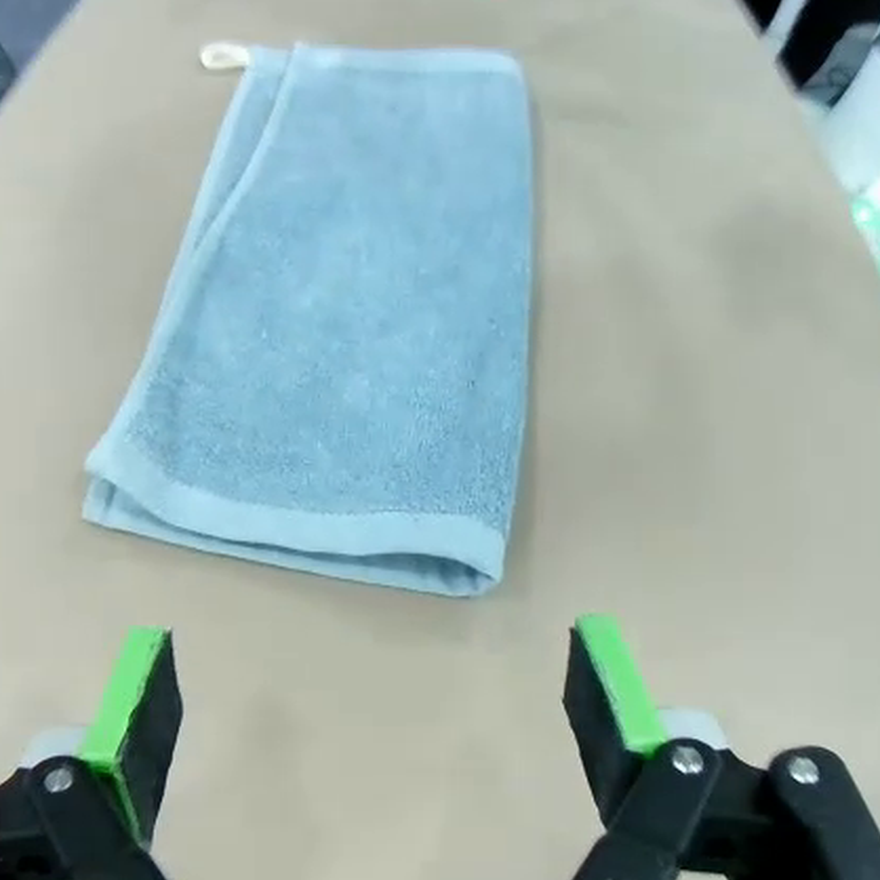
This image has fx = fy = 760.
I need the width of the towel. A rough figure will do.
17 centimetres.

